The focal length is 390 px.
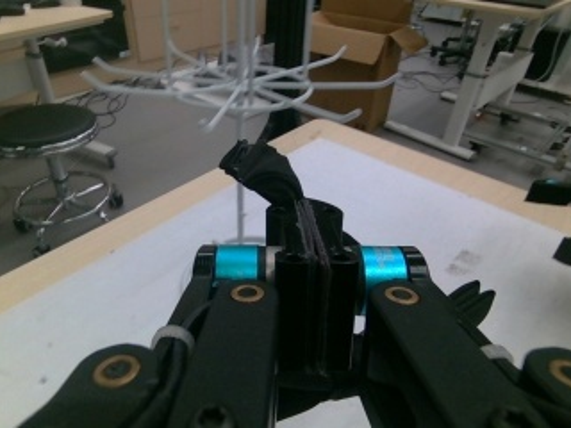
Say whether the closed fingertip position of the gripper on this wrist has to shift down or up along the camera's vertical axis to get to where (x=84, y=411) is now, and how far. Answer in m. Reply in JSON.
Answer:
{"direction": "down", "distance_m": 0.017}

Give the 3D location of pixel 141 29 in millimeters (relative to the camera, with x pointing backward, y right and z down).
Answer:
(-2546, -970, -1246)

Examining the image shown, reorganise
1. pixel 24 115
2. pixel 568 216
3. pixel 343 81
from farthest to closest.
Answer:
pixel 343 81 > pixel 24 115 > pixel 568 216

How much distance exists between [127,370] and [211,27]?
330.3 cm

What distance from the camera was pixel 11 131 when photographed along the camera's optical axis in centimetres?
107.6

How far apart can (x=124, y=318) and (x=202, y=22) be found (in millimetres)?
2999

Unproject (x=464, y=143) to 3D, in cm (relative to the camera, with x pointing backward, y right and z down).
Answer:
(-213.3, 95.9, -37.8)

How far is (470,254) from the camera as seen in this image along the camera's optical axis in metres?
0.456

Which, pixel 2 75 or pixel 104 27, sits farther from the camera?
pixel 104 27

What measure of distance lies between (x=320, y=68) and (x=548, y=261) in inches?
72.09

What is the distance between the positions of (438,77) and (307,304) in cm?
331.7

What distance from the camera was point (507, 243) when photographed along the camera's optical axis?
47.6 centimetres

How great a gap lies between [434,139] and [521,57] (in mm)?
714

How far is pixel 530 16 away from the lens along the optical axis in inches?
61.12

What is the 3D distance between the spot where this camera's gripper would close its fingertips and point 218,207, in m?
0.387

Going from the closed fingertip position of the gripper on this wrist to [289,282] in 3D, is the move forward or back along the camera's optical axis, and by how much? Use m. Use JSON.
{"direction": "back", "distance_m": 0.032}

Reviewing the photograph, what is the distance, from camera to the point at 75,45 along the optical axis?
7.592 ft

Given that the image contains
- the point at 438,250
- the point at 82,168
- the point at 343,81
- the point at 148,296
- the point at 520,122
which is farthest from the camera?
the point at 520,122

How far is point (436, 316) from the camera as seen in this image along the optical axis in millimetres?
66

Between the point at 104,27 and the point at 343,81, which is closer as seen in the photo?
the point at 343,81

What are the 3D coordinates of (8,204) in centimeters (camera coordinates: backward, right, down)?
(-146.2, -110.0, -3.9)

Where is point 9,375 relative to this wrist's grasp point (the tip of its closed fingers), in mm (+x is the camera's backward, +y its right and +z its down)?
(-182, -224, 122)

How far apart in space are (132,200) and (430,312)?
1.625m

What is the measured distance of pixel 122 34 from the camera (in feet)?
8.277

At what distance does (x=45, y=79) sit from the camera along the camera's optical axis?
1.636 m

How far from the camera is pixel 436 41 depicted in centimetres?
378.4

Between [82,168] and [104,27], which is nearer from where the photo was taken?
[82,168]
